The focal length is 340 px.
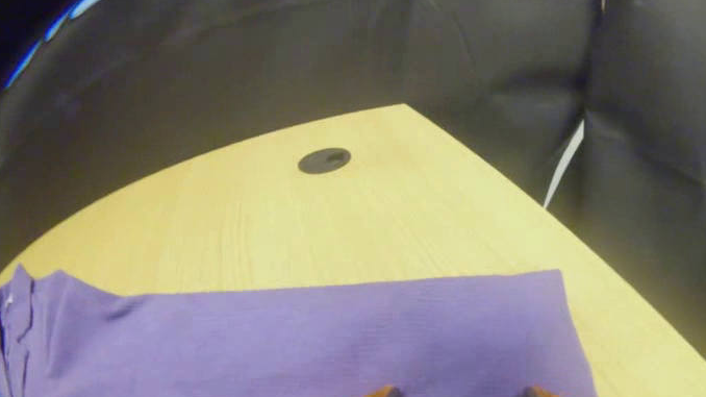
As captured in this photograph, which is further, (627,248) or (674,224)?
(627,248)

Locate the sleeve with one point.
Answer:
(312, 368)

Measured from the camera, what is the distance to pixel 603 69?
40.1 centimetres

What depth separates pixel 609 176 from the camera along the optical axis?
0.43 m

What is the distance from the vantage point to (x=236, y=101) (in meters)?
0.49

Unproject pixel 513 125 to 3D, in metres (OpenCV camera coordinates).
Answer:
(0.276, -0.161, 0.541)

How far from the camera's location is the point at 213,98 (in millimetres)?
479

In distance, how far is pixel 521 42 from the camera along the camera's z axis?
44.9cm

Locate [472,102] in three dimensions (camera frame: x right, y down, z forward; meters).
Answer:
(0.186, -0.190, 0.519)

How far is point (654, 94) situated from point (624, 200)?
0.21 metres

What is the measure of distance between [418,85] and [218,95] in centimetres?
31.6

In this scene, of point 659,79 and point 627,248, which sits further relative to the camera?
point 627,248

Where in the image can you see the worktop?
[376,213]

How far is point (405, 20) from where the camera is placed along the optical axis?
0.44 meters

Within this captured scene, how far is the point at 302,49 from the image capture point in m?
0.46

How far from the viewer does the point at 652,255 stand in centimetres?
35.2

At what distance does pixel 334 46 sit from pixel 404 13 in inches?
4.49

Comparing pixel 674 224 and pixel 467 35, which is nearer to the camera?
pixel 674 224

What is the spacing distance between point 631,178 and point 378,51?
45.4cm
